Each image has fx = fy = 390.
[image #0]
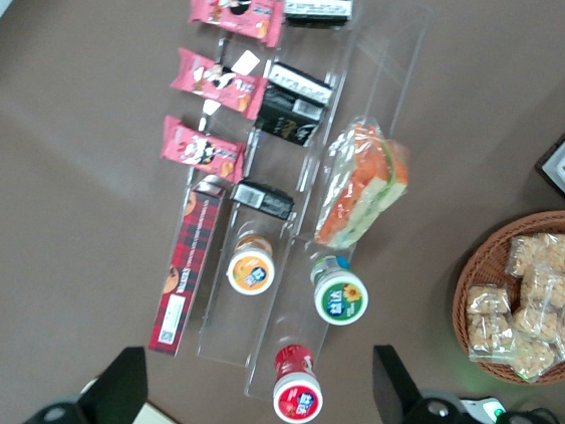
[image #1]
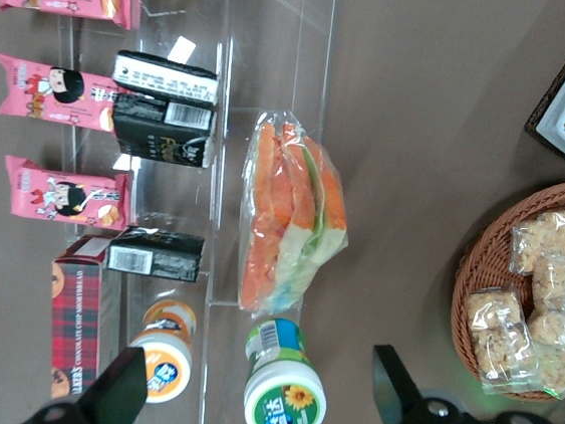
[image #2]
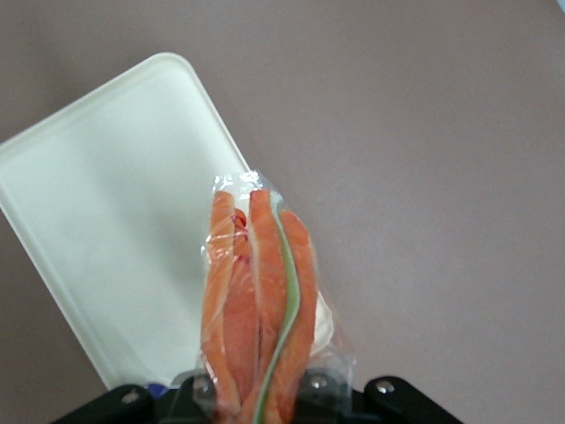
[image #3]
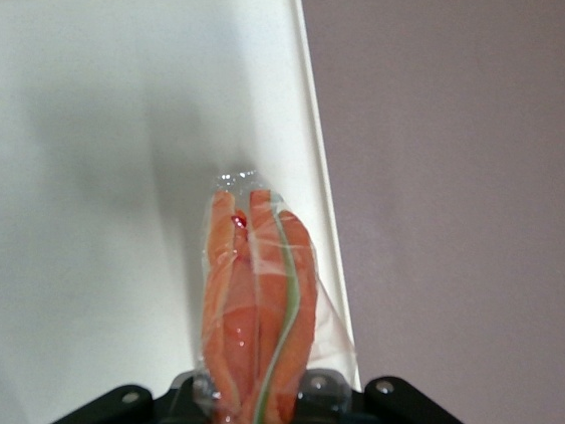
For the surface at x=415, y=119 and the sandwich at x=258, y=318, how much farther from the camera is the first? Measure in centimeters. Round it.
About 12 centimeters.

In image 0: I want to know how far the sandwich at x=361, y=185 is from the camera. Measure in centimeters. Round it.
About 37 centimeters.

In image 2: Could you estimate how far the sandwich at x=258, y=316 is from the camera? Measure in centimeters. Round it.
About 13 centimeters.

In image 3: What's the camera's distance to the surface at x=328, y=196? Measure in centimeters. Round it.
About 25 centimeters.

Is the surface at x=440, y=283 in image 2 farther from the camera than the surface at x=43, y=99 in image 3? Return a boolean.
True

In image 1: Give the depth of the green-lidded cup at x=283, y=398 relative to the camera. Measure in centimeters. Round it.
About 25 centimeters.

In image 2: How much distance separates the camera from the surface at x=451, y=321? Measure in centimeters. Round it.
About 44 centimeters.

